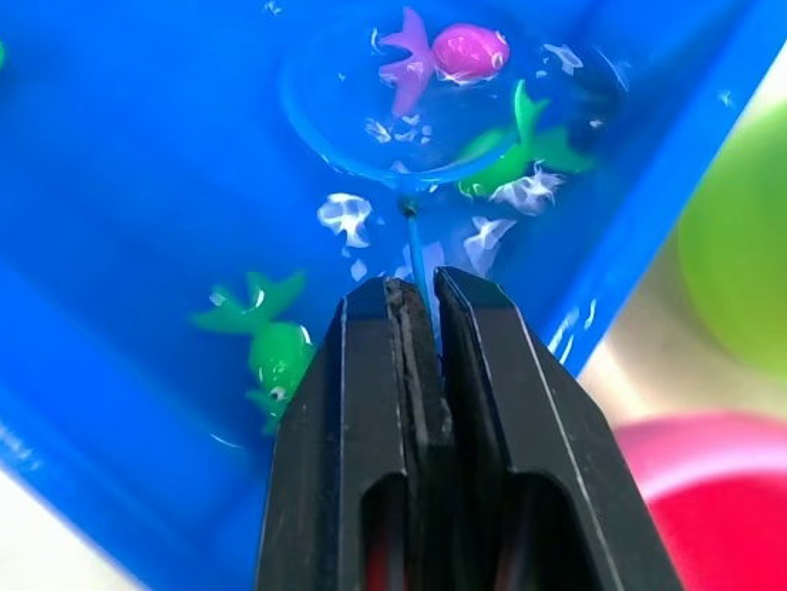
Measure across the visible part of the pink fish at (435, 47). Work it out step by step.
Physical size ~ 3.7 cm
Opposite edges: (379, 72), (482, 28)
Size in the image = sqrt((482 - 379)**2 + (72 - 28)**2) = 112 px
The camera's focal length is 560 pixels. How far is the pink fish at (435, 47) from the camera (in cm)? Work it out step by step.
Depth = focal length * physical size / size in the image = 560 * 3.7 / 112 = 18.5 cm
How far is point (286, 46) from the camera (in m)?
0.184
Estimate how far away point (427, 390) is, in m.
0.068
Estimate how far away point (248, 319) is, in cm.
15.6
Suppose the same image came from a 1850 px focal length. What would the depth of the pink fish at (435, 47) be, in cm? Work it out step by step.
Depth = focal length * physical size / size in the image = 1850 * 3.7 / 112 = 61.1 cm
